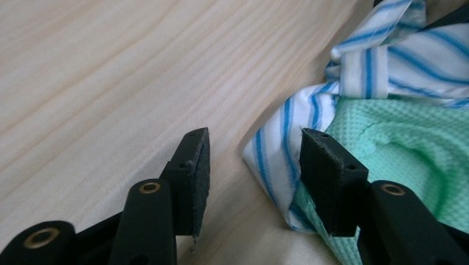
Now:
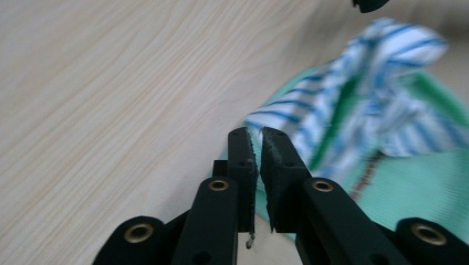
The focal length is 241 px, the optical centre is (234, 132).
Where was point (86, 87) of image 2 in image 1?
[106, 65]
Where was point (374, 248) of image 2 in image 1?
on the gripper
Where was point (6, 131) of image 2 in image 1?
out of view
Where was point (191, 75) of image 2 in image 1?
[279, 73]
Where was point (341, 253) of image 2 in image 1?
on the gripper
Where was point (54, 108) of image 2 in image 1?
[48, 95]
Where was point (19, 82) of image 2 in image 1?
out of view
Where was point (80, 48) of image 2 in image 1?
out of view
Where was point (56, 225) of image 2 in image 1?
out of view
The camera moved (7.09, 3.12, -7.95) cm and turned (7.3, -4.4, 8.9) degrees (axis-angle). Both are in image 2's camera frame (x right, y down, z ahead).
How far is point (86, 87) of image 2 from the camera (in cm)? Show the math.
Match in image 1: (106, 65)
Lens distortion: small
Corrected for the turn = (106, 65) rotated by (-7.3, 4.4, -8.9) degrees = (125, 117)
Shift in x = 125 − 86 = 39 px
Pixels from centre = 125 − 234 = -109 px
Depth = (focal length × move right − pixels from centre × move ahead) ÷ shift = (241 × 7.09 − (-109) × (-7.95)) ÷ 39 = (1708.69 − 866.55) ÷ 39 = 842.14 ÷ 39 = 21.6 cm
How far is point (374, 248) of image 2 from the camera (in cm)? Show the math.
Match in image 1: it moves with the camera, so can't triangulate
Estimated depth ≈ 4.6 cm
